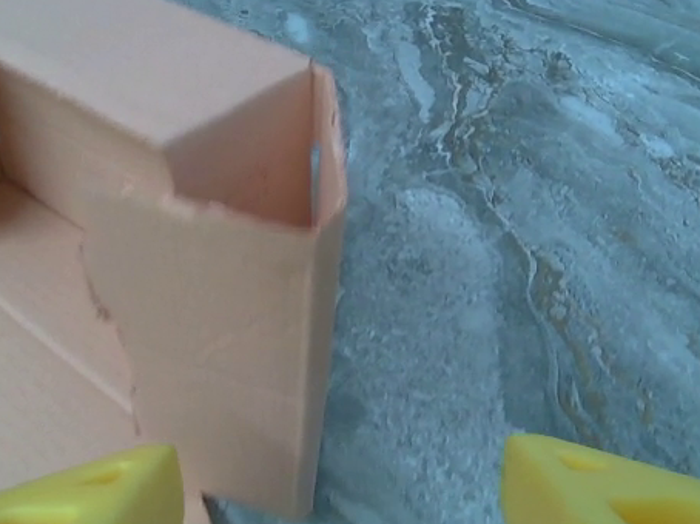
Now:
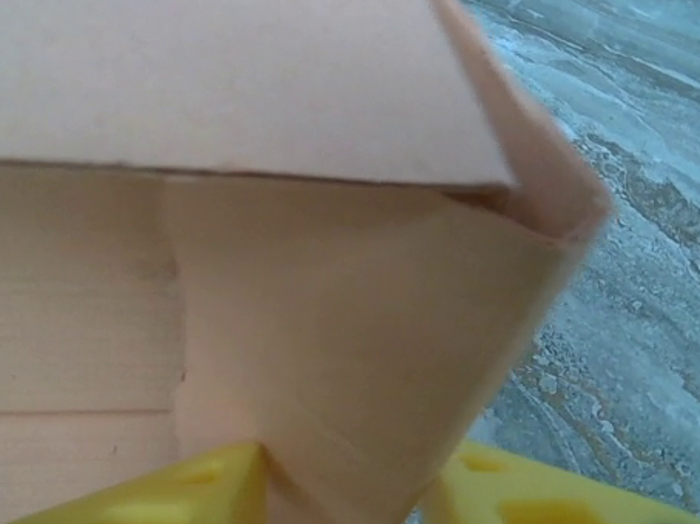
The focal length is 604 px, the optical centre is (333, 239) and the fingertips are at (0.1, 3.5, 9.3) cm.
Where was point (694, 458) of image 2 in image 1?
[668, 390]
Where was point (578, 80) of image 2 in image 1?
out of view
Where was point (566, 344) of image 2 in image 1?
[587, 291]
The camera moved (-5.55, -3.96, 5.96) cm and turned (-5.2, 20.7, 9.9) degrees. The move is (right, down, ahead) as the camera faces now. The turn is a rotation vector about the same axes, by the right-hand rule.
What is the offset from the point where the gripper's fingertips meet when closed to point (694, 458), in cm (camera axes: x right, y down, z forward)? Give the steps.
In image 1: (668, 390)
Lens distortion: small
With the camera's turn undone = (668, 390) rotated by (5.2, -20.7, -9.9) degrees = (433, 284)
Shift in x = 433 − 694 = -261 px
Pixels from centre = 433 − 333 = 100 px
Depth = (focal length × move right − pixels from centre × move ahead) / shift = (604 × (-5.55) − 100 × 5.96) / (-261) = (-3352.2 − 596) / (-261) = -3948.2 / (-261) = 15.1 cm
Right of the camera = (x − centre x) × depth / focal length = (694 − 333) × 15.1 / 604 = 9.0 cm
Down from the camera = (y − centre y) × depth / focal length = (458 − 239) × 15.1 / 604 = 5.5 cm
Offset = (right, down, depth) − fingertips = (9.0, 5.5, 15.1) − (0.1, 3.5, 9.3) = (8.9, 2.0, 5.8) cm
If I closed now, would that point be between the fingertips? no
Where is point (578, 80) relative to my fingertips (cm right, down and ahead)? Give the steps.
In image 1: out of view, so can't triangulate
Depth by eye ≈ 25.8 cm
Right of the camera = (x − centre x) × depth / focal length = (578 − 333) × 25.8 / 604 = 10.5 cm
Down from the camera = (y − centre y) × depth / focal length = (80 − 239) × 25.8 / 604 = -6.8 cm
Offset = (right, down, depth) − fingertips = (10.5, -6.8, 25.8) − (0.1, 3.5, 9.3) = (10.4, -10.3, 16.5) cm
If I closed now, would that point be between the fingertips? no
